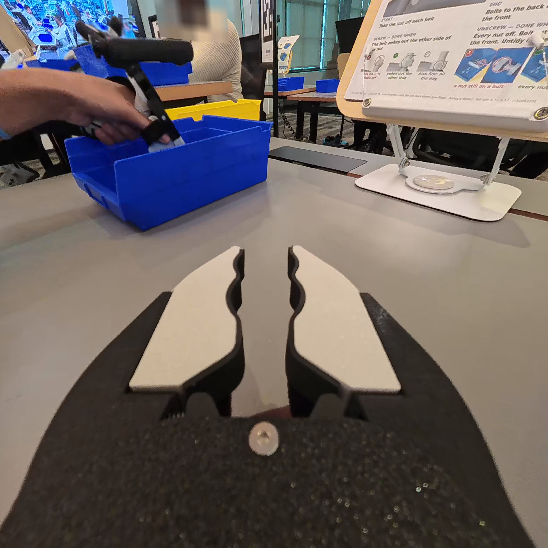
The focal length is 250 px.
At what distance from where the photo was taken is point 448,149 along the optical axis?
57.52 inches

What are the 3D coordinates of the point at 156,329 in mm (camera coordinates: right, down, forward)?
(-38, 17, 77)

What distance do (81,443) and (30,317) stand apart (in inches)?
10.72

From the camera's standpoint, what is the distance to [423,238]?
1.061 ft

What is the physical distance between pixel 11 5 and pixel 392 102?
399.4cm

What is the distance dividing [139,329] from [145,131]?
1.357ft

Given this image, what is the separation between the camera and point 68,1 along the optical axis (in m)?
2.438

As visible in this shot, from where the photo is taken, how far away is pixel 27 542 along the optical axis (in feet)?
0.126

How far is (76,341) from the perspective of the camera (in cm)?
21.4

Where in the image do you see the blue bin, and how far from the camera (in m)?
[176, 180], 0.352 m

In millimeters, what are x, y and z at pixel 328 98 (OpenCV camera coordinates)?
(472, -1576, 2179)

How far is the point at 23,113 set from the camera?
28.5 centimetres

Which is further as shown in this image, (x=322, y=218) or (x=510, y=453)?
(x=322, y=218)

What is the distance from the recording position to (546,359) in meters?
0.195

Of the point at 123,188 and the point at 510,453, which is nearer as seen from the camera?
the point at 510,453

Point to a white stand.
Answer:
[438,193]

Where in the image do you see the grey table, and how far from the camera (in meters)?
(355, 260), 0.294 meters

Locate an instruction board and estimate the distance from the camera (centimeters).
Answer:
[463, 43], 29.8 centimeters

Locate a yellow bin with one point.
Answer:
(218, 108)

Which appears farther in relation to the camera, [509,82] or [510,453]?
[509,82]

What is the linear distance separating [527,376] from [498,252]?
6.69 inches

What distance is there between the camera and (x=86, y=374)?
0.064 m
